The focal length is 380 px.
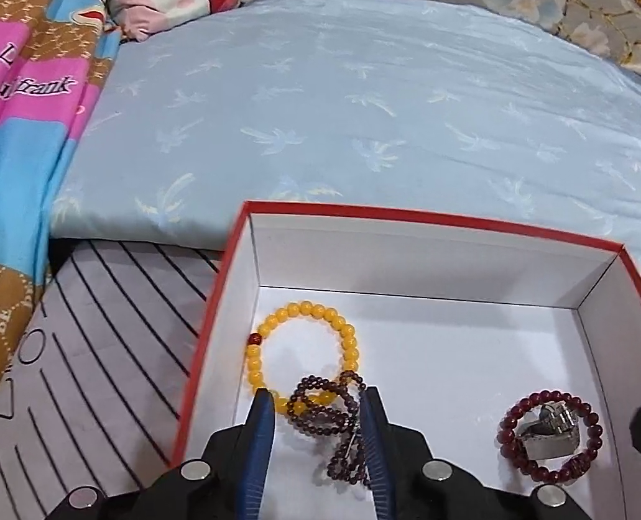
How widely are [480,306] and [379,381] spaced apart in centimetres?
8.6

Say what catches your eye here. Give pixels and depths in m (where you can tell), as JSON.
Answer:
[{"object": "light blue quilt", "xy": [409, 113], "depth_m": 0.326}, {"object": "red-rimmed white box", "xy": [216, 324], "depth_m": 0.144}, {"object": "dark purple bead string", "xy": [325, 424]}, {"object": "silver watch", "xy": [552, 433], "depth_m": 0.142}, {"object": "yellow bead bracelet", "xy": [303, 313]}, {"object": "dark red bead bracelet", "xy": [515, 448]}]

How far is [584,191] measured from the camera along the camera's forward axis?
272 mm

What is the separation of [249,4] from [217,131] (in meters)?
0.615

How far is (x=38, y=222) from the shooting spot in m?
0.220

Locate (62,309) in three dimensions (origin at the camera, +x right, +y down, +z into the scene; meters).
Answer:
(-0.170, 0.029, 0.210)

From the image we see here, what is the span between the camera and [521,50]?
0.610 meters

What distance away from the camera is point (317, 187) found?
24.0 centimetres

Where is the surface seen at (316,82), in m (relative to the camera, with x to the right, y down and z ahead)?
(-0.004, -0.183, 0.362)

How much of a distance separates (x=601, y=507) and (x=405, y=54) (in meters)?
0.533

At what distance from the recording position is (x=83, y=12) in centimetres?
38.8

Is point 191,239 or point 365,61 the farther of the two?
point 365,61

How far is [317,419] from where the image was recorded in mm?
169

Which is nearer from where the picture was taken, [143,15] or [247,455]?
[247,455]

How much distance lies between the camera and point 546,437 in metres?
0.143

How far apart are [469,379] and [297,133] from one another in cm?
21.3

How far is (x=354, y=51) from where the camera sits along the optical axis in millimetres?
451

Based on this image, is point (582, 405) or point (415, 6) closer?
point (582, 405)
